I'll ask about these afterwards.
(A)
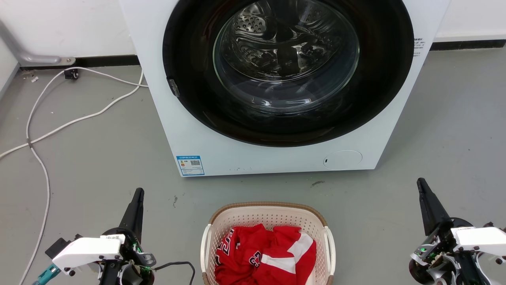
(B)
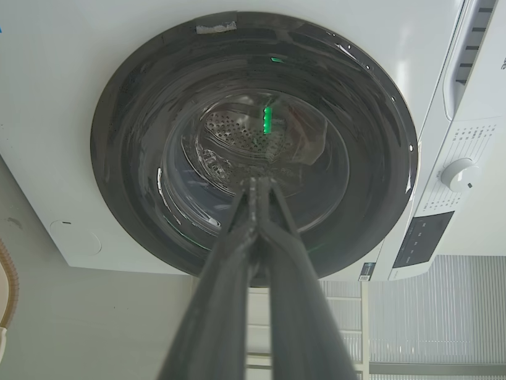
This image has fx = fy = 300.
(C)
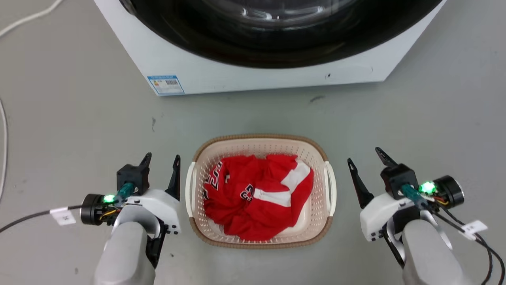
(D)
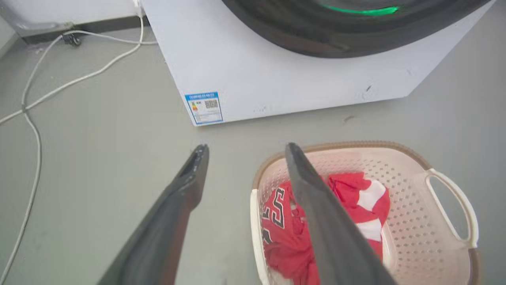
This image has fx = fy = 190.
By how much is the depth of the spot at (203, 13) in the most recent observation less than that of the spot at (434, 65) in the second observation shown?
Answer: 101 millimeters
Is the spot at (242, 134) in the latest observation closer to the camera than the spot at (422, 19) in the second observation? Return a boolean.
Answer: false
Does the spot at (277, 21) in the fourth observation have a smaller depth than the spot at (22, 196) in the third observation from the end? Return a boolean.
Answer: true
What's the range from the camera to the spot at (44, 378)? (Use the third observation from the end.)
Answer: approx. 717 millimeters
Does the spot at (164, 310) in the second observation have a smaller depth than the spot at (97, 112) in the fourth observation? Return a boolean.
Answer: false
